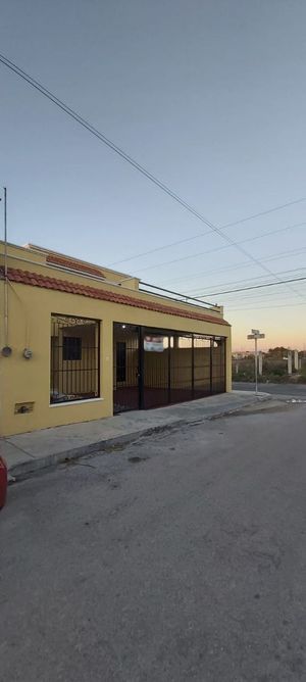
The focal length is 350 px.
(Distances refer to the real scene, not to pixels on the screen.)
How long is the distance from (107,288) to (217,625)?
9.30 metres

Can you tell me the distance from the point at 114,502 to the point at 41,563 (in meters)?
1.36

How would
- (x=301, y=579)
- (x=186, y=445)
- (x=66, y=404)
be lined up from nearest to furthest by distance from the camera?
(x=301, y=579) → (x=186, y=445) → (x=66, y=404)

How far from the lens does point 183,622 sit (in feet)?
7.29

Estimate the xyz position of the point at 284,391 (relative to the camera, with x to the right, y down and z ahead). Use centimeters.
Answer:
(715, 275, 1900)

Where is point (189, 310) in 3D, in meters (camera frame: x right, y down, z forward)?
(1.58, -1.31, 15.17)

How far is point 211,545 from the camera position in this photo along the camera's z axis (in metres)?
3.17

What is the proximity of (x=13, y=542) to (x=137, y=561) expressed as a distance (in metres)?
1.23

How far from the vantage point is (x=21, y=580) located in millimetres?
2688

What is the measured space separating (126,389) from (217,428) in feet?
25.6

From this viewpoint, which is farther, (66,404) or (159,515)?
(66,404)

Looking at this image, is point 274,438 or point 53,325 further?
point 53,325

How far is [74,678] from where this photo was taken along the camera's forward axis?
72.1 inches

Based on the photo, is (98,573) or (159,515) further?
(159,515)

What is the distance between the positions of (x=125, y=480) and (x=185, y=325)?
9439 millimetres

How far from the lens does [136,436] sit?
313 inches

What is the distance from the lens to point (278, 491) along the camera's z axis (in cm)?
450

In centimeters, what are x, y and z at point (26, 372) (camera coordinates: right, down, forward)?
(-284, 70, 780)

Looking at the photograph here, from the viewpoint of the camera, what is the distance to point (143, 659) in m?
1.95

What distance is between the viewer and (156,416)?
34.0 feet

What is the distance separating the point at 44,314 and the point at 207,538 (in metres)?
6.32

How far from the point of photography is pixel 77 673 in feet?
6.10

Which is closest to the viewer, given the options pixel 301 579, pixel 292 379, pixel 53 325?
pixel 301 579
